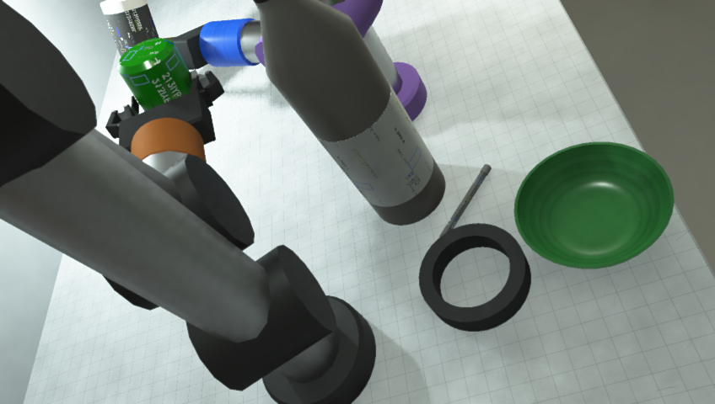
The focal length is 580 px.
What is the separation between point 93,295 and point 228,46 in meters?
0.403

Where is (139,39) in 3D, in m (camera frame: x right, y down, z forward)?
(-0.339, -0.252, 0.906)

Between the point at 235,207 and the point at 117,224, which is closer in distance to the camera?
the point at 117,224

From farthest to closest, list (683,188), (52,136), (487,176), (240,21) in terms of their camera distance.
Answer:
(683,188) > (240,21) > (487,176) > (52,136)

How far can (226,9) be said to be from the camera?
3.711ft

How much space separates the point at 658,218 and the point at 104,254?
44.3cm

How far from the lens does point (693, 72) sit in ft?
5.039

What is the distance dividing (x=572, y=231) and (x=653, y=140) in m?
1.093

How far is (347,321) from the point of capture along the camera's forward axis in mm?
574

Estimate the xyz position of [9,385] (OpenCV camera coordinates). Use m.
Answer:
(-0.457, 0.242, 0.767)

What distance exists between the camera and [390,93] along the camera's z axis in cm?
54.4

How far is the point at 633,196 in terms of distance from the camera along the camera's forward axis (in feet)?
1.777

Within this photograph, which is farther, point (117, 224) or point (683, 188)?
point (683, 188)

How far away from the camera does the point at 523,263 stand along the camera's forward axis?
0.535 m

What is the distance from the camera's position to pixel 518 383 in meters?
0.503

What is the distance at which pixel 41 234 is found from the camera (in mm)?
335

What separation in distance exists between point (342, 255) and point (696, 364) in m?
0.359
